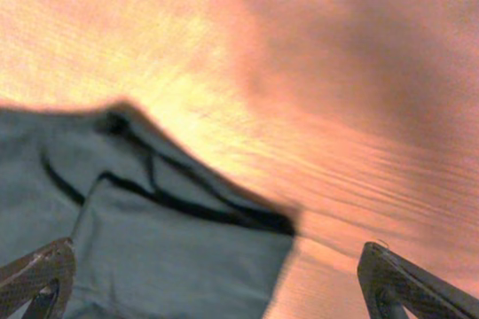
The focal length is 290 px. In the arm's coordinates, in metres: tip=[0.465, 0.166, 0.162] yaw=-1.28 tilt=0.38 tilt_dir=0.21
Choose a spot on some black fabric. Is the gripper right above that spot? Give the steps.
Black fabric: at (49, 176)
Going straight down, the gripper lands at: (212, 186)
Offset right in the image ≈ -0.150 m
Offset up in the image ≈ 0.008 m
Image right, in the arm's axes = (cos(yaw), sin(yaw)) = (cos(-1.28), sin(-1.28)) = (0.287, -0.958)
Image up, in the arm's axes = (-sin(yaw), cos(yaw)) = (0.958, 0.287)
Move = offset right × image right + offset up × image up = -0.150 × (0.287, -0.958) + 0.008 × (0.958, 0.287) = (-0.035, 0.146) m
New position = tip + move = (0.465, 0.166) + (-0.035, 0.146) = (0.430, 0.312) m
Distance to move = √((-0.035)² + 0.146²) = 0.150 m
Lined up (within 0.02 m)? 0.150 ≥ 0.02, so no
